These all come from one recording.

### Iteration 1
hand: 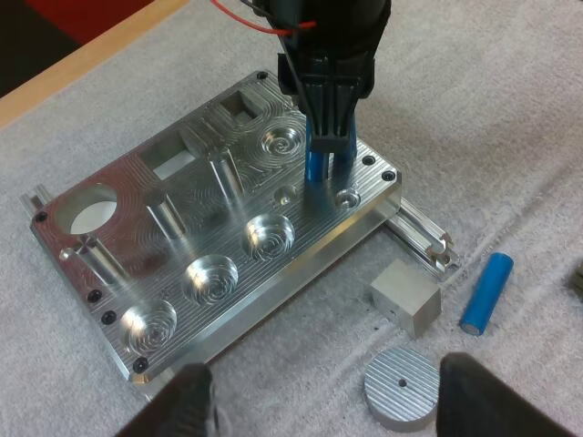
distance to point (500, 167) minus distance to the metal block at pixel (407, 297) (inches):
4
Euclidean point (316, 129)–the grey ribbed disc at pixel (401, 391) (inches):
7
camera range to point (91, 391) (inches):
17

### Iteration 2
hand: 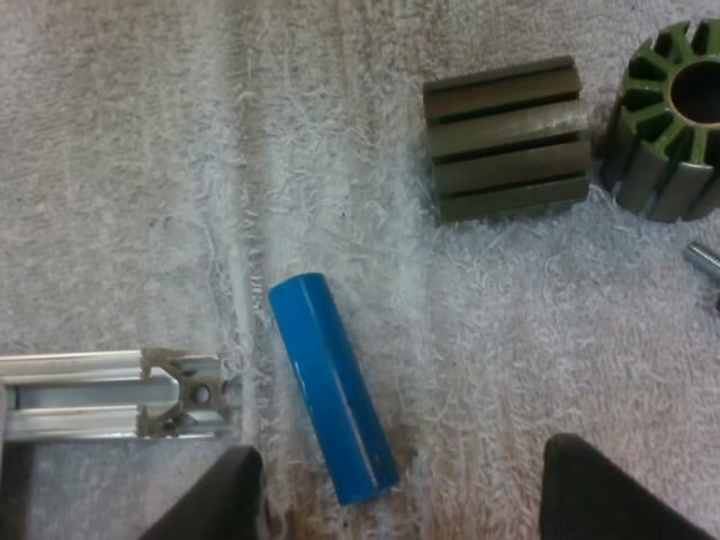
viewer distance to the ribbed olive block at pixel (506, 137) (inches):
7
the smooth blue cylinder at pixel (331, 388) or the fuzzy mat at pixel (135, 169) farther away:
fuzzy mat

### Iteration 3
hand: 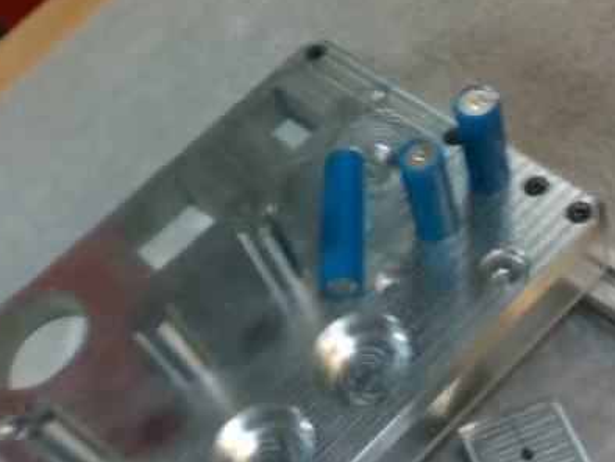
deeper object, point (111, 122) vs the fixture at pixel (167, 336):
point (111, 122)
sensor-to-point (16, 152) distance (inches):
23

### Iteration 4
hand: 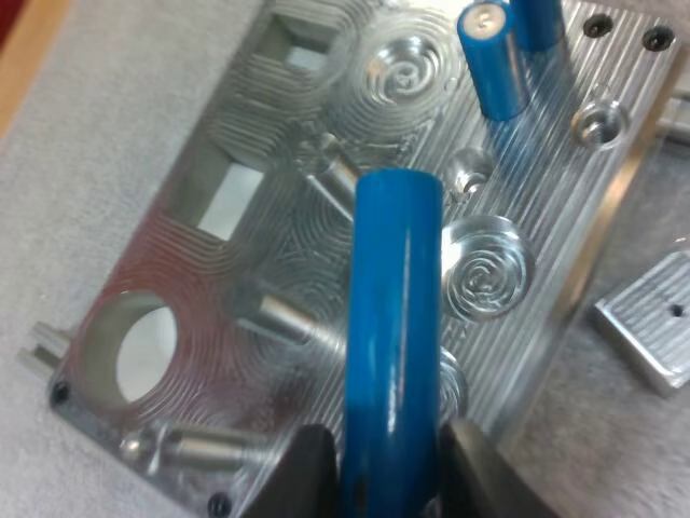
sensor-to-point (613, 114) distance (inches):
9
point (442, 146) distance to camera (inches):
10
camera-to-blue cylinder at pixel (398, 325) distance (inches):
4
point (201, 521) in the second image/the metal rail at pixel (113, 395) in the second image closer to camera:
point (201, 521) in the second image
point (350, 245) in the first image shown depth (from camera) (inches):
17
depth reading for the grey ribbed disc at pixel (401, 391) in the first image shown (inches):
14
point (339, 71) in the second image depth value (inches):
9
